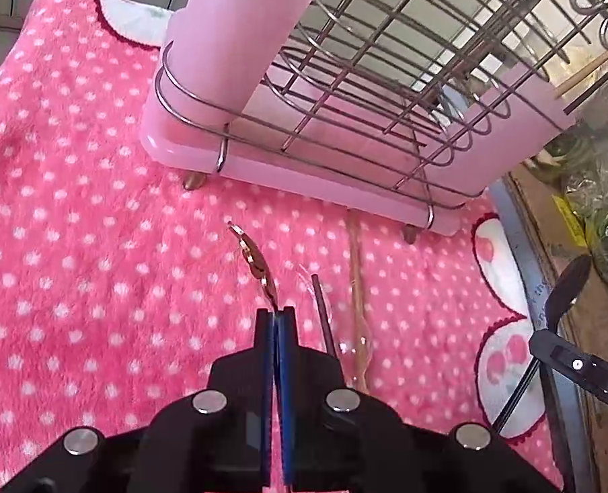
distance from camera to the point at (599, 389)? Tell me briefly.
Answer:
Looks like 6.8 inches.
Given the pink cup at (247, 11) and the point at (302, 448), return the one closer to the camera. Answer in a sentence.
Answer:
The point at (302, 448) is nearer.
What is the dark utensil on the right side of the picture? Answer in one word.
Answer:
Spoon
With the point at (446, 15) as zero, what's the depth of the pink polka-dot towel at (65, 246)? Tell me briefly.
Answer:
Approximately -30.8 inches.
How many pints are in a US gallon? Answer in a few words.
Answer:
8 pints
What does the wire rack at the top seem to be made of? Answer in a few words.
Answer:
Metal wire
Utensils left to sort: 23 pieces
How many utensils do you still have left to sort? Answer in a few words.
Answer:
23 pieces
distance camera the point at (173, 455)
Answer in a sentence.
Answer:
It's 2.5 inches away.
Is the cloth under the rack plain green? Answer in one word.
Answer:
No
